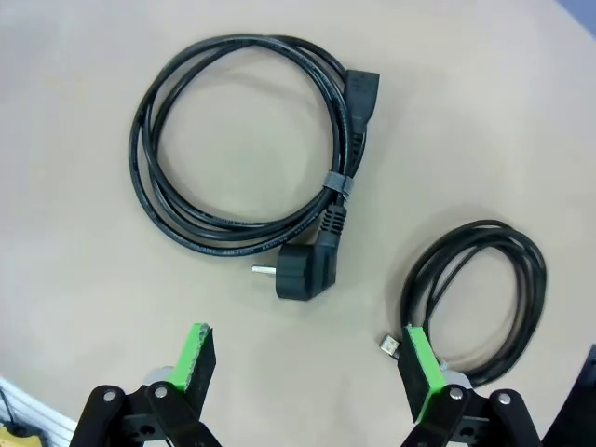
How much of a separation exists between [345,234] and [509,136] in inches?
6.65

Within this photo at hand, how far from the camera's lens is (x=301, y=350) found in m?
0.244

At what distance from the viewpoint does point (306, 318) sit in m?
0.241

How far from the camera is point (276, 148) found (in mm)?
225

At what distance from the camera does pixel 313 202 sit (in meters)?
0.220

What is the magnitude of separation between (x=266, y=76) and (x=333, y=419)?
276 mm

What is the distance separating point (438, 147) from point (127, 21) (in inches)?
10.31

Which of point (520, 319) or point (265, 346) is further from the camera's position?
point (520, 319)

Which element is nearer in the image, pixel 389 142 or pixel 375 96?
pixel 375 96

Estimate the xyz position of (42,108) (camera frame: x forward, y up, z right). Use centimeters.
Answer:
(20.2, 9.9, -20.8)

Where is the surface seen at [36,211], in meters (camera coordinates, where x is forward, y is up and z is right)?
(0.212, 0.015, -0.211)

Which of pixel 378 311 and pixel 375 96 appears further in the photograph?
pixel 378 311

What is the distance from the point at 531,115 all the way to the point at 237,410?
1.189ft

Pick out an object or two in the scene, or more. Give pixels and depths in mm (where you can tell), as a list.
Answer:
- desk [83, 278]: 222 mm
- big coiled cable [304, 273]

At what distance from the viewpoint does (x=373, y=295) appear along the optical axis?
24.3 cm

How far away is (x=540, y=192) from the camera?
0.248m

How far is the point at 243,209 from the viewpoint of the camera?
0.227 metres

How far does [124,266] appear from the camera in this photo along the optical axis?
0.736 feet
